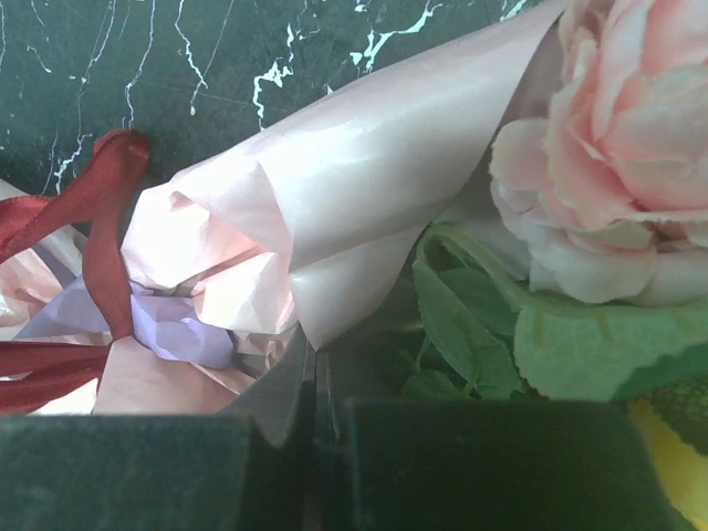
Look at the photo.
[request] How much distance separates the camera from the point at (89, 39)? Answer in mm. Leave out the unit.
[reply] 158
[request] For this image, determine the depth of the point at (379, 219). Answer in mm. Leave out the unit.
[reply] 89
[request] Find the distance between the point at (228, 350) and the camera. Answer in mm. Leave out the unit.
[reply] 143
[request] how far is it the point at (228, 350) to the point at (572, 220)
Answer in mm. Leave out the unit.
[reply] 105
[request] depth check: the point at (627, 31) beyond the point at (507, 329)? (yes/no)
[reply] no
